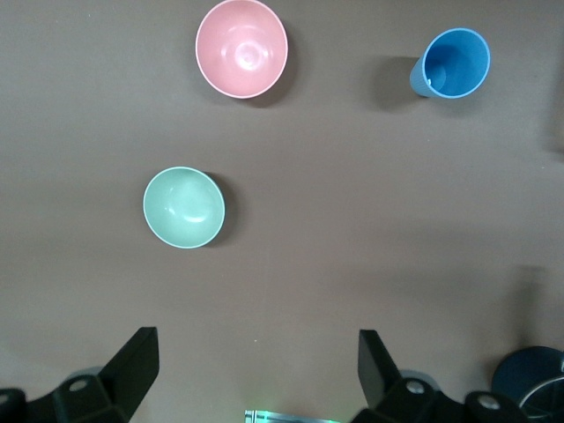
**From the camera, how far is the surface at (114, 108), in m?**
0.576 meters.

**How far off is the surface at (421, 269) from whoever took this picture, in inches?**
23.6 inches.

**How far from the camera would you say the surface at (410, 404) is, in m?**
0.096 meters.

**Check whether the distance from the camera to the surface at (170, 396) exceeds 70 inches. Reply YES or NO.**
NO.

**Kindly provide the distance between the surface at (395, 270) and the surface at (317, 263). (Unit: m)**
0.138 meters.

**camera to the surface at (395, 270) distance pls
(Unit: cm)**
60.3 centimeters.

